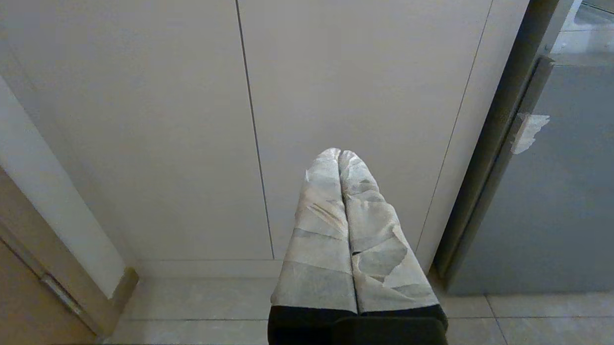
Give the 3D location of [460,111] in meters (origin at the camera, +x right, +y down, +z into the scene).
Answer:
(0.359, -0.144, 0.746)

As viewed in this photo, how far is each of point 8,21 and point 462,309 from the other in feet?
4.560

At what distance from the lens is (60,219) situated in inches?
31.24

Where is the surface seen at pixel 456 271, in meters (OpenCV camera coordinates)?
(0.481, 0.321, 1.016)

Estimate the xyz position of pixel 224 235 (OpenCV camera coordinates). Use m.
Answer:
(-0.264, 0.199, 1.011)

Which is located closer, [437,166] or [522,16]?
[522,16]

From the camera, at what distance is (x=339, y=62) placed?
664 mm

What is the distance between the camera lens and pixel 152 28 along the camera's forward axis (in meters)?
0.614

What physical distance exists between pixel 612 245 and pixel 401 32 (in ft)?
3.058

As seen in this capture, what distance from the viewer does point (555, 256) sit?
3.158 ft

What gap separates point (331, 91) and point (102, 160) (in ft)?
1.969

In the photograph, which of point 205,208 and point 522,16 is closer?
point 522,16

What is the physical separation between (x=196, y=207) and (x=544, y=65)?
2.977 ft

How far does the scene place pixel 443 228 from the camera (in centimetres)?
101.0

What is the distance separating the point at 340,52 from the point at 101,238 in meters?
0.874

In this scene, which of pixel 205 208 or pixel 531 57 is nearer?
pixel 531 57

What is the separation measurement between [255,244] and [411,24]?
0.771 metres

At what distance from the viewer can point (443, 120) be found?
29.92 inches

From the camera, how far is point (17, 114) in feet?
2.248

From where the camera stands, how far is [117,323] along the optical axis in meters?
1.024

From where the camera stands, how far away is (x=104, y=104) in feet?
2.336
